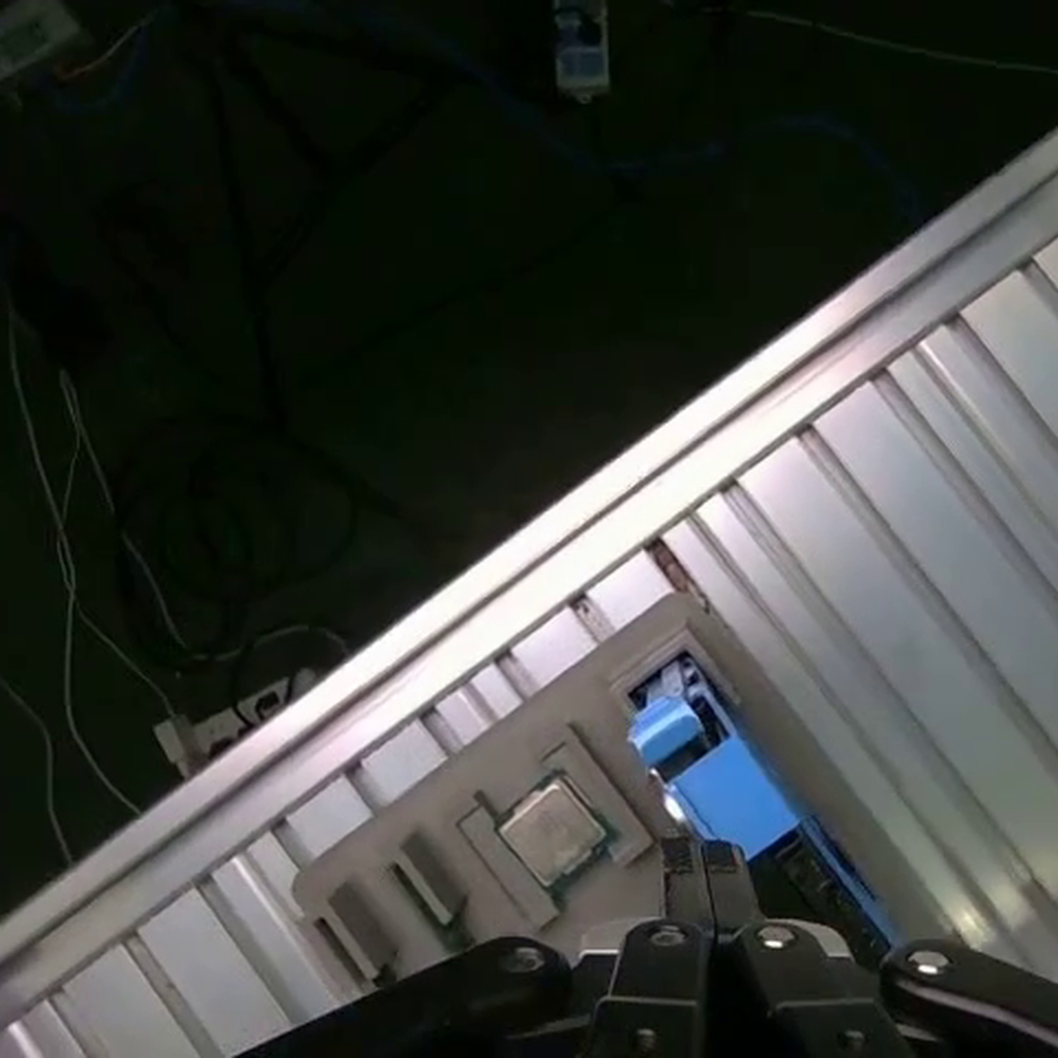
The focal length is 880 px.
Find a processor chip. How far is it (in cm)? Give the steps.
Position in the image: (552, 827)
Edge pixels: (524, 798), (581, 865)
Span in the image = √((581 − 524)² + (865 − 798)²) = 88 px
Physical span ≈ 3.5 cm
Depth = focal length × physical span ÷ span in the image = 880 × 3.5 ÷ 88 = 35.0 cm
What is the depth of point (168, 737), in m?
1.173
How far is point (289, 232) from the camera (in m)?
1.215
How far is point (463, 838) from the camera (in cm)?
34.9
